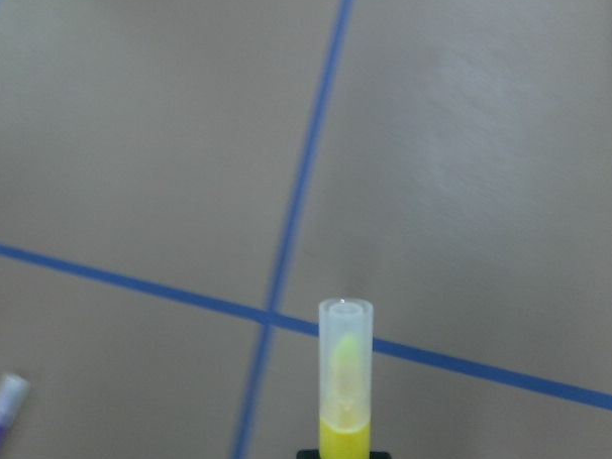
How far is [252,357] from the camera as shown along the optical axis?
0.365 m

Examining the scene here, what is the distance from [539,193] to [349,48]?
0.211m

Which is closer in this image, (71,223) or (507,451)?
(507,451)

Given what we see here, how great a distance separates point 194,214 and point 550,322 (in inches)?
11.49

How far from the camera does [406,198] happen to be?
0.382 m

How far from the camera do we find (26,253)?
16.39 inches

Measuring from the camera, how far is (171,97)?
0.434 m

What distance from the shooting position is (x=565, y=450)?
1.066ft

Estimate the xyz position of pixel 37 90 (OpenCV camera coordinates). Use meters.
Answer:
(-0.268, -0.140, 0.463)

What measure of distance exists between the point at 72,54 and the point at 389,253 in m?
0.373

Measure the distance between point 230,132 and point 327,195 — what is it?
10.5 cm

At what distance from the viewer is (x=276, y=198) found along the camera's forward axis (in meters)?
0.389

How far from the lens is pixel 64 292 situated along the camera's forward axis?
40.3 cm

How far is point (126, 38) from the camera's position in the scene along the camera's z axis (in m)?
0.462

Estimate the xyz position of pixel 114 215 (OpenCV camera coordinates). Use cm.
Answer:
(-16.9, -1.3, 41.0)

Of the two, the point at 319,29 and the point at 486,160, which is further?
the point at 319,29

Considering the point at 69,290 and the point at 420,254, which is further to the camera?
the point at 69,290
